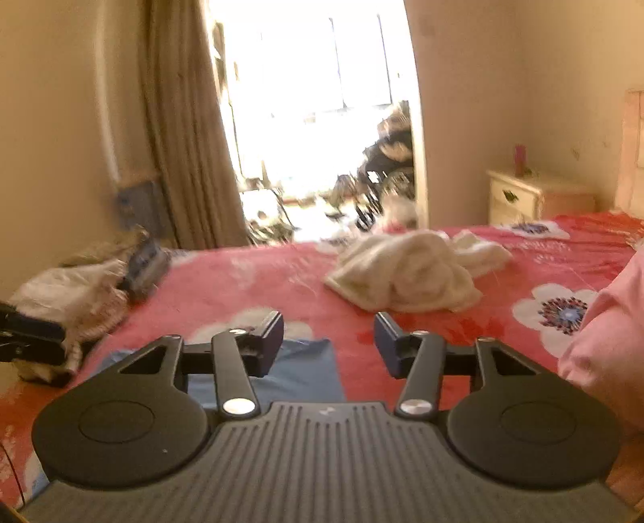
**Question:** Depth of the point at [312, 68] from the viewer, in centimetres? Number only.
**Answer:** 279.7

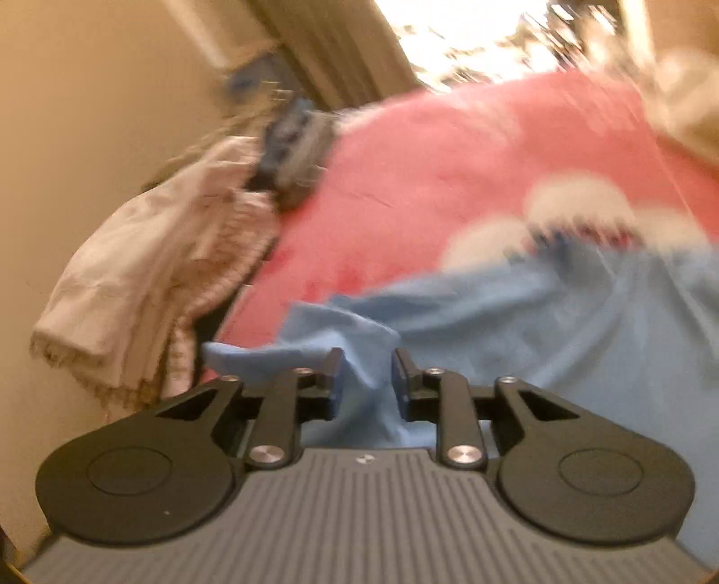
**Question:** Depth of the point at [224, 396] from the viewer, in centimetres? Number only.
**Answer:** 8.0

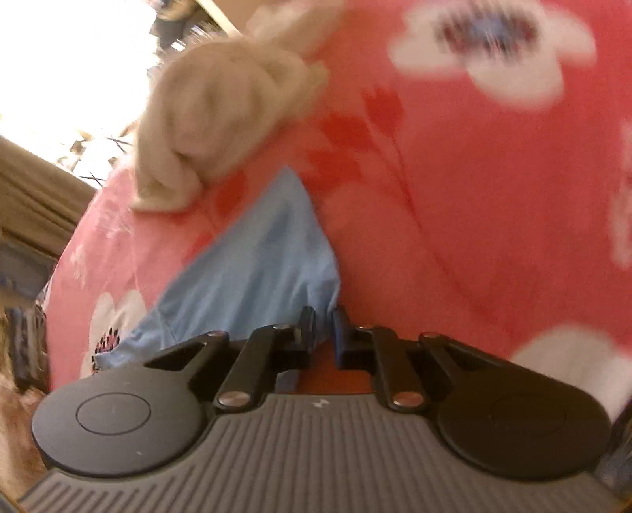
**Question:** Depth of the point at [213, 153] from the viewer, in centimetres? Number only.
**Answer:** 29.7

